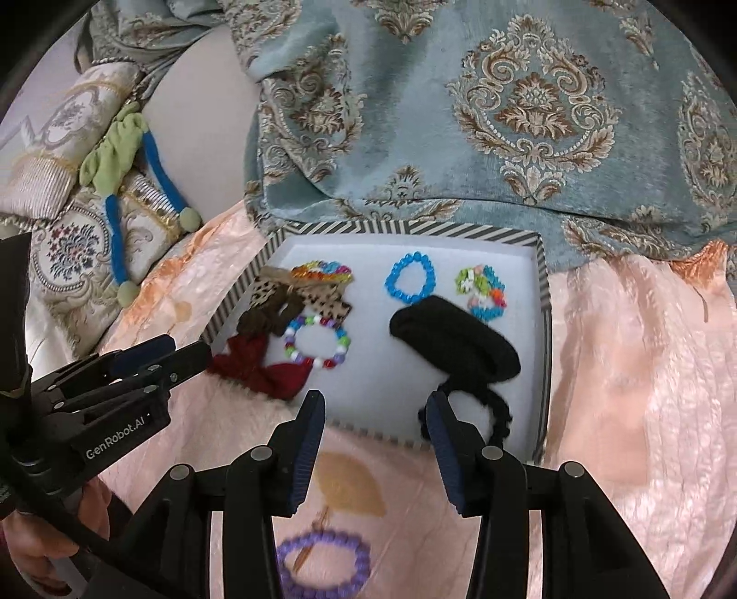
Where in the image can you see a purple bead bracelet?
(323,565)

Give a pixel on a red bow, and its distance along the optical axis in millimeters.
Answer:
[263, 369], 254 millimeters

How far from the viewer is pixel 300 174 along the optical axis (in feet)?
1.335

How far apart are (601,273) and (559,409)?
0.537ft

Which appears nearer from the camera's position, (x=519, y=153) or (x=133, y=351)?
(x=133, y=351)

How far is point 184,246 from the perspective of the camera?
2.014ft

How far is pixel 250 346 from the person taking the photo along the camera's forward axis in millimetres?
273

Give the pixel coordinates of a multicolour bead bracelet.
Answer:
(318, 342)

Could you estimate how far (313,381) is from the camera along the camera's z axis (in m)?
0.250

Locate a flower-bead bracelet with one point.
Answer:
(482,291)

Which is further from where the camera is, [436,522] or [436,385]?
[436,385]

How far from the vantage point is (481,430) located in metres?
0.187

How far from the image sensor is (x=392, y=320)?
23.8cm

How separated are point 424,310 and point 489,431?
0.350 feet

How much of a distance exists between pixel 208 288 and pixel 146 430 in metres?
0.374

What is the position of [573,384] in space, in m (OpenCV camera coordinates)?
(0.158, 0.044, 0.177)

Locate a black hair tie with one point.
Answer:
(456, 343)

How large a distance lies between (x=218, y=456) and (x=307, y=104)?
478 millimetres

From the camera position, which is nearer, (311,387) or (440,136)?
(311,387)

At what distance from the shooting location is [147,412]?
3.43 inches

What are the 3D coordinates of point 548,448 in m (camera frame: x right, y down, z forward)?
(0.127, 0.087, 0.160)

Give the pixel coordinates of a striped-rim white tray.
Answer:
(544,272)

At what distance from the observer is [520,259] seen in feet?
0.898
